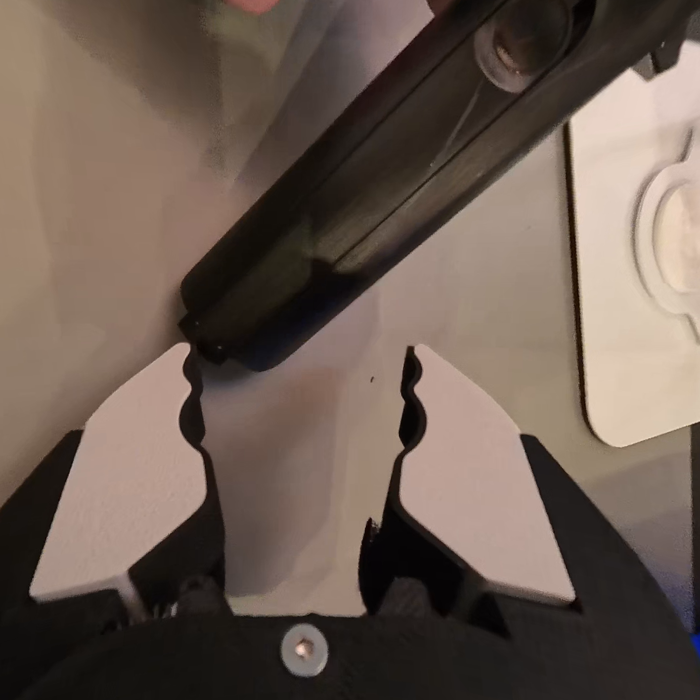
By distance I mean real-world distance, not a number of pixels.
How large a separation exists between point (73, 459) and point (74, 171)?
10.0cm

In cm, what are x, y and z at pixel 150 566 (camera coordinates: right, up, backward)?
(-3.2, -3.4, -5.7)

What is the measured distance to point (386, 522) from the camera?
75 millimetres

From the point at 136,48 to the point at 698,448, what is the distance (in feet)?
1.229

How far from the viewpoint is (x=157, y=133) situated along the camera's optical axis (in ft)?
0.442

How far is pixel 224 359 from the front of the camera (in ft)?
0.405

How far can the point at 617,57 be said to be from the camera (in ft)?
0.355

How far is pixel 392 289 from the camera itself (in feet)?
0.587

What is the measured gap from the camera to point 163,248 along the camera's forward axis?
5.31 inches

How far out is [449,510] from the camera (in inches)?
2.87

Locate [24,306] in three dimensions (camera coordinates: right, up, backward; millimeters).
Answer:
(-103, 13, -115)

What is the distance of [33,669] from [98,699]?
12mm

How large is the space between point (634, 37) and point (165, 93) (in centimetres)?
13.4

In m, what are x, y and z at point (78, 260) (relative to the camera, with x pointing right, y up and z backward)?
(-0.089, 0.029, -0.122)

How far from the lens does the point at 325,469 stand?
0.162 meters

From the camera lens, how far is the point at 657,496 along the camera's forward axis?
0.267 meters
